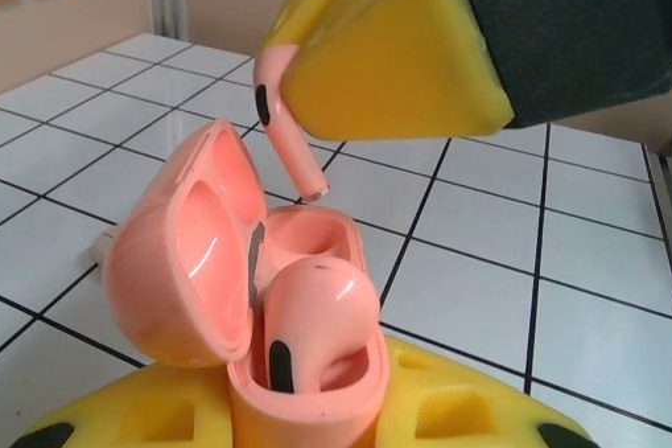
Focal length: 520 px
Input: Does the salmon-pink earbud at [320, 303] measure less than 1 in from side to side? Write 1 for yes and 0 for no.
Output: 1
